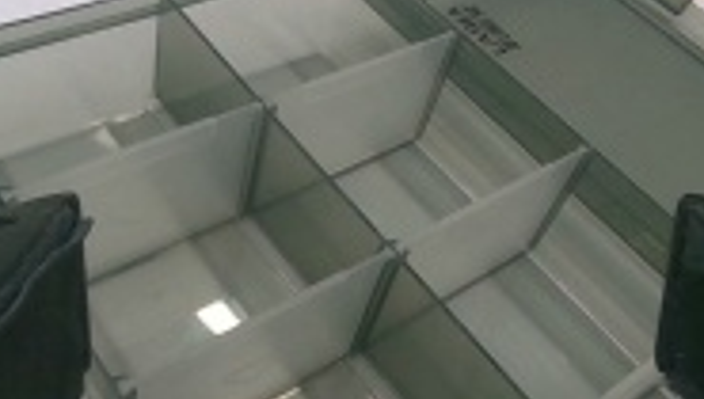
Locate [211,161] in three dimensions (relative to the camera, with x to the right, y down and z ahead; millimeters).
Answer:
(-33, -9, 194)

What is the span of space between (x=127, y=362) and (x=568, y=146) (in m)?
0.119

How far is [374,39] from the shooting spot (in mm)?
254

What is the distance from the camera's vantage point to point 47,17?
0.645 ft

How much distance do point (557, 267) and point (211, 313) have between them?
0.094 meters

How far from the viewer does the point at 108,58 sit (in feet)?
0.706

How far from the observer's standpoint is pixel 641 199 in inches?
7.82

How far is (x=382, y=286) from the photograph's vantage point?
0.175 m

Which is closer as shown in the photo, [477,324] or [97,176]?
[97,176]

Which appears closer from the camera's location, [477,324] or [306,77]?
[477,324]

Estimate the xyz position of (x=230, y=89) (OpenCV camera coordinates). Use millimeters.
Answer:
(-30, -27, 201)

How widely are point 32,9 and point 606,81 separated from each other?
0.642 feet

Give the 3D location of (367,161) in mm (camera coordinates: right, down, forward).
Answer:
(4, -11, 244)

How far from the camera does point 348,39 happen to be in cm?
26.3

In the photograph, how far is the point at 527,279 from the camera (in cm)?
22.6

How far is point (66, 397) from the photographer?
88 millimetres

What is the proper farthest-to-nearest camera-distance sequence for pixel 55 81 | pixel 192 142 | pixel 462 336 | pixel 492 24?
pixel 492 24 → pixel 55 81 → pixel 192 142 → pixel 462 336

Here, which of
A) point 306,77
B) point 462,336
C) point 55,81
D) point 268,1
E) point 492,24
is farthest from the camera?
point 492,24

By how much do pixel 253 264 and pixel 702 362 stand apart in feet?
0.449

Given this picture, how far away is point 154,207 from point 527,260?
102 millimetres

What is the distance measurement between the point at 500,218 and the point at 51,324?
13.4cm

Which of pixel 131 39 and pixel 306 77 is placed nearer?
pixel 131 39

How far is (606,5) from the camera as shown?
0.320 metres
